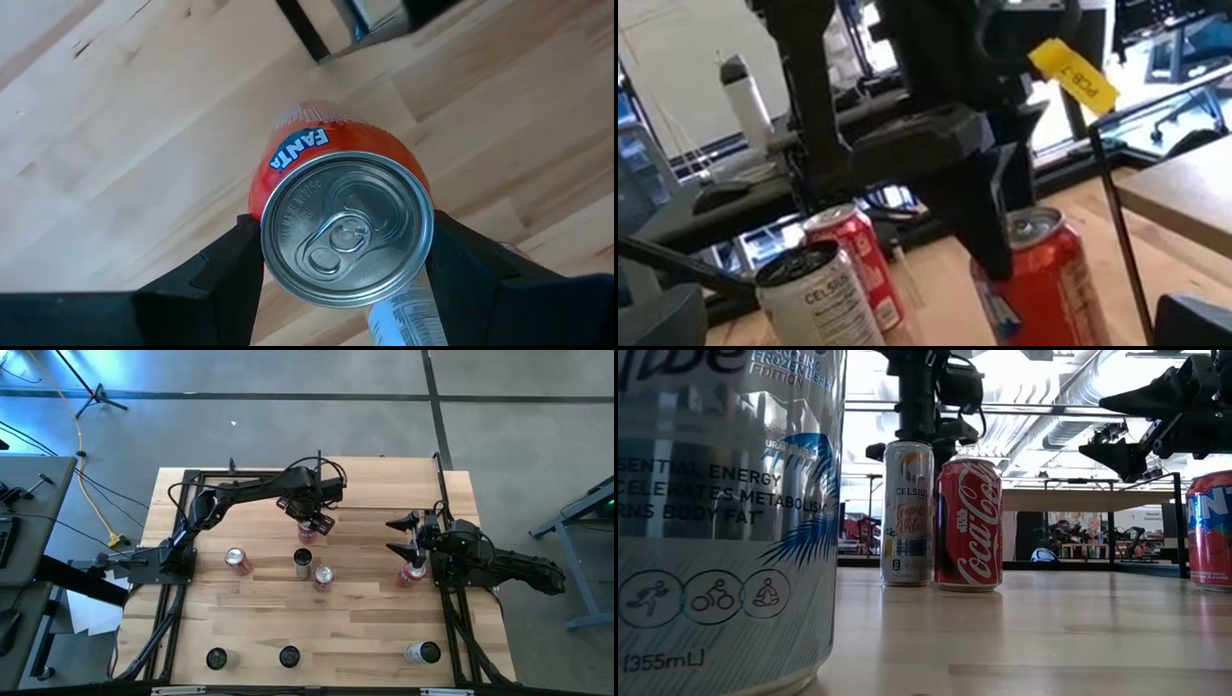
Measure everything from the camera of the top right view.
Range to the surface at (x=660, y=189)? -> 246.0 cm
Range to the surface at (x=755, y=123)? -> 162.8 cm
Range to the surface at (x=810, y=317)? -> 32.4 cm
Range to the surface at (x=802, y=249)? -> 36.6 cm
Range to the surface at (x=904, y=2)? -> 30.8 cm
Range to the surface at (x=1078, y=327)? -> 34.2 cm
